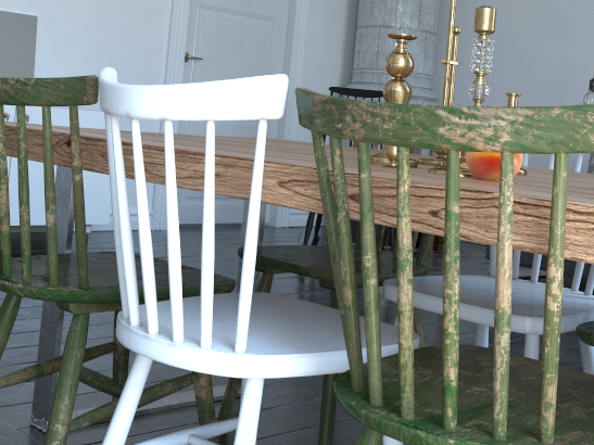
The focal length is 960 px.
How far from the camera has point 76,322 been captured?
1825mm

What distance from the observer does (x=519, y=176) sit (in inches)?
70.5

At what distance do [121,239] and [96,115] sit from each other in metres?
3.84

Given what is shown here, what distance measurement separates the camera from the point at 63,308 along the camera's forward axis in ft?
5.98

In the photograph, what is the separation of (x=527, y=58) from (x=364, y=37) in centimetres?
119

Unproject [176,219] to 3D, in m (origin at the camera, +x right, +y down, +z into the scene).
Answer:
(-0.17, -0.01, 1.41)

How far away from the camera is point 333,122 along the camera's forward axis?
3.89ft

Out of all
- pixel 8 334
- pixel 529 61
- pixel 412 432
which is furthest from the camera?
pixel 529 61

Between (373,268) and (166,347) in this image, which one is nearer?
(373,268)

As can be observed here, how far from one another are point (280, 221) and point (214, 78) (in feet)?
3.82

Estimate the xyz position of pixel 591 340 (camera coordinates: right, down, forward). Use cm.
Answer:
(53, 21, 175)

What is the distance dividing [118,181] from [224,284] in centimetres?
51

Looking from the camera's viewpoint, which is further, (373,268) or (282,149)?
(282,149)

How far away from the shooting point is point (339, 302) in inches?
51.0

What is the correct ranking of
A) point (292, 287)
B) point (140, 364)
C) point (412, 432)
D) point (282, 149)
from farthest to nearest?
point (292, 287), point (282, 149), point (140, 364), point (412, 432)

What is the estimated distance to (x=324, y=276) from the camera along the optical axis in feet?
7.32

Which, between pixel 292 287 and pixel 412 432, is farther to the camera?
pixel 292 287

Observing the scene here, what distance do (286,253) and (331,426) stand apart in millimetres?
448

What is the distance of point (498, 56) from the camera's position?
6.76 m

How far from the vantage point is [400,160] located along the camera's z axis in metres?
1.10

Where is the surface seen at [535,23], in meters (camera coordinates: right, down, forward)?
(1.68, -1.39, 6.52)

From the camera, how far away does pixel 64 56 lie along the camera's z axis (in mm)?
5655

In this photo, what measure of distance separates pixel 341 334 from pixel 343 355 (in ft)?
0.35
